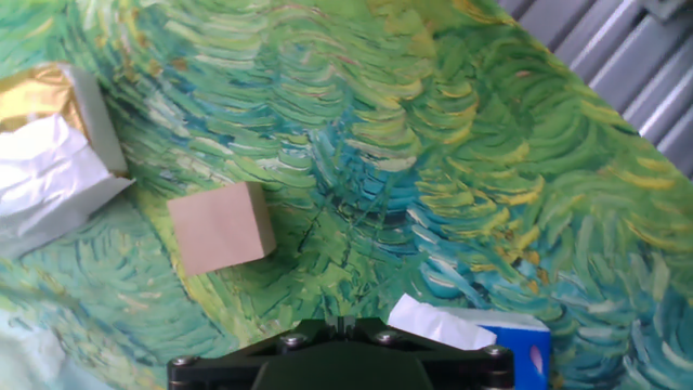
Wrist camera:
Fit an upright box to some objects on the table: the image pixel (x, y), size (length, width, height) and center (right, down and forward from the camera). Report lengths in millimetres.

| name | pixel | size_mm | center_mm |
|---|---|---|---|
| brown cardboard box | [229, 225] | [65, 57, 60] | [-93, 25, 392] |

